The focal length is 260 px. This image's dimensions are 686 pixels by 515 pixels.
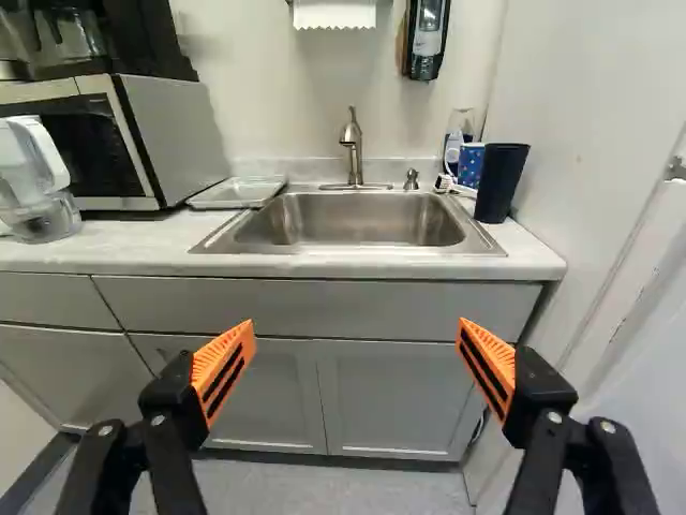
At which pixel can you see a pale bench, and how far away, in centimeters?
[535,251], 48.3 centimeters

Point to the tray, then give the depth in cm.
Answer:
[238,192], 84.8 cm

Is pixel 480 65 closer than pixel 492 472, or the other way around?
pixel 492 472

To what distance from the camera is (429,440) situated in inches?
30.37

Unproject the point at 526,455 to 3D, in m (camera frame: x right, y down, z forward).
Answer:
(0.063, 0.067, 0.090)

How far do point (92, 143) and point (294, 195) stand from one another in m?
0.508

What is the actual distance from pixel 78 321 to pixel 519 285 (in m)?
0.959

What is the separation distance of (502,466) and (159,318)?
890mm

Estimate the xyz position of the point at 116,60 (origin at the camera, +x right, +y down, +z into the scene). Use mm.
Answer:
(-537, -471, 552)

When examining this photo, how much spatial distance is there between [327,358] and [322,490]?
0.577m

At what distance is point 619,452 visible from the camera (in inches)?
3.46

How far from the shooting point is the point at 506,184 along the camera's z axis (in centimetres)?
56.2

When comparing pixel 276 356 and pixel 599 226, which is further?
pixel 276 356

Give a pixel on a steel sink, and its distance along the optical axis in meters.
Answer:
(355, 221), 0.912 meters

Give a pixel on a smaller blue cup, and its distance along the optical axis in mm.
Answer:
[472, 163], 783 mm

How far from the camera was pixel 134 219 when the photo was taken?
2.243 ft

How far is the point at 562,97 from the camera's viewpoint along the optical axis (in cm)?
47.3

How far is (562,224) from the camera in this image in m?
0.468

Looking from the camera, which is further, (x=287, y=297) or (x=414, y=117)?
(x=414, y=117)

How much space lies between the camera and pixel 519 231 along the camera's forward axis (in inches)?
22.15

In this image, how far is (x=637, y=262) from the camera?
0.326m

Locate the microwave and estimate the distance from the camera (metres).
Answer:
(177, 129), 0.688 metres
